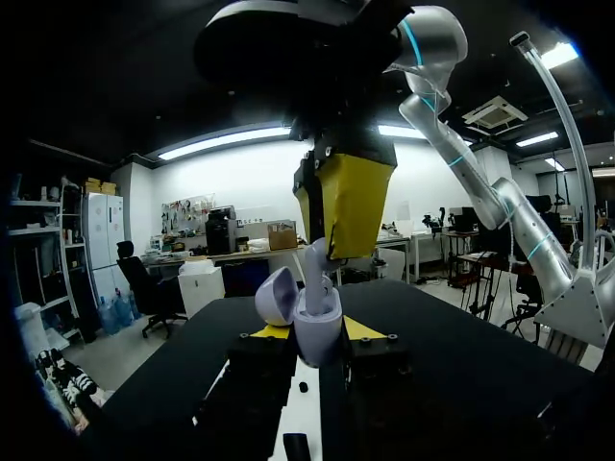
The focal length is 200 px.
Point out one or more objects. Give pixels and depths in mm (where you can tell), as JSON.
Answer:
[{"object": "lavender earbud case", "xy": [317, 331], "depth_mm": 83}, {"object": "small white earbud", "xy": [320, 274]}]

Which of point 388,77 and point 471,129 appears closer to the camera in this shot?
point 388,77

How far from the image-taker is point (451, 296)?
213.2 centimetres

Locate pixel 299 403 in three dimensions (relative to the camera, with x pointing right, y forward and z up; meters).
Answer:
(-0.028, 0.193, -0.202)

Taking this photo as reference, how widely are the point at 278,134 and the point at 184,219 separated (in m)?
2.120

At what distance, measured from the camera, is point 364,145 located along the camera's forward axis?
6.4cm

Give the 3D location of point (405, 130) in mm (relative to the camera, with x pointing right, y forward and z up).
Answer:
(1369, 2735, 1819)

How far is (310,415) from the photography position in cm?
17.2

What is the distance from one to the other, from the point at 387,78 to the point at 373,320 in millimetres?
3454

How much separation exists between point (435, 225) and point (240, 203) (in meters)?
3.062

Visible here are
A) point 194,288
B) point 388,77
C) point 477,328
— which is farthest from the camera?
point 388,77

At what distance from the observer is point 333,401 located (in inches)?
7.84

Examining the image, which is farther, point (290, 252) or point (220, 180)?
point (220, 180)

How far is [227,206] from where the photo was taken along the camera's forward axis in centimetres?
295.8

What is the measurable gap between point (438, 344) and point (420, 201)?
137.24 inches

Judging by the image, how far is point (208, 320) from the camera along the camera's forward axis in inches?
18.51

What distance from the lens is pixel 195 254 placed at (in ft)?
8.790

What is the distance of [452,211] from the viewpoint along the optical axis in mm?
3150
